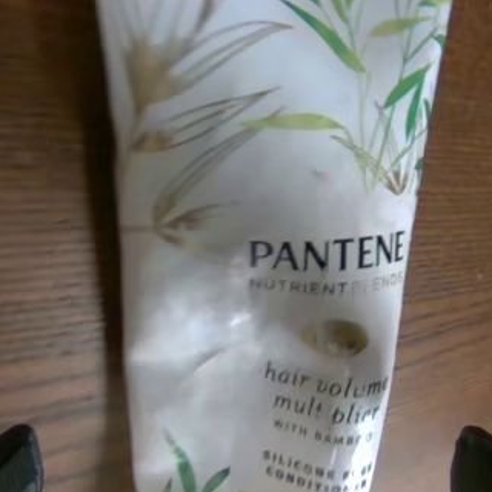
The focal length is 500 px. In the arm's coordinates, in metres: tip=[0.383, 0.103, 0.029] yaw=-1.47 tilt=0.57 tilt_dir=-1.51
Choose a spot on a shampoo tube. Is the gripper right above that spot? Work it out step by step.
Shampoo tube: pixel (271, 88)
Going straight down, the gripper lands at: (201, 411)
Gap right in the picture ≈ 0.011 m
Gap up in the picture ≈ 0.064 m
Picture right, in the arm's axes = (cos(yaw), sin(yaw)) = (cos(-1.47), sin(-1.47)) = (0.101, -0.995)
Picture up, in the arm's axes = (-sin(yaw), cos(yaw)) = (0.995, 0.101)
Move = gap right × picture right + gap up × picture up = 0.011 × (0.101, -0.995) + 0.064 × (0.995, 0.101) = (0.065, -0.004) m
New position = tip + move = (0.383, 0.103) + (0.065, -0.004) = (0.448, 0.099) m
Length of the move = √(0.065² + (-0.004)²) = 0.065 m
Lined up (within 0.02 m)? 0.065 ≥ 0.02, so no
